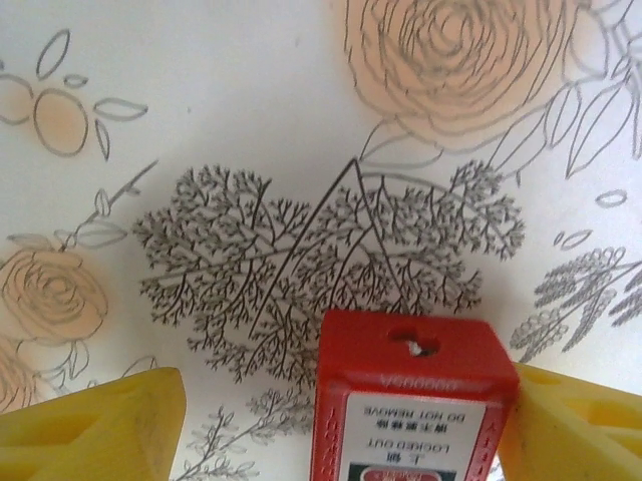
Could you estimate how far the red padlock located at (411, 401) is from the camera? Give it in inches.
3.0 inches
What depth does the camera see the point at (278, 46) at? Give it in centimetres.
7.0 centimetres
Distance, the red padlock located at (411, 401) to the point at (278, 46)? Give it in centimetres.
7.1 centimetres
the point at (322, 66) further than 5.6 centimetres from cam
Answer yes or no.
yes
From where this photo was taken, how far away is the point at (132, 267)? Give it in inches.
3.5 inches
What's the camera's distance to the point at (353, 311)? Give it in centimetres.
9.1 centimetres
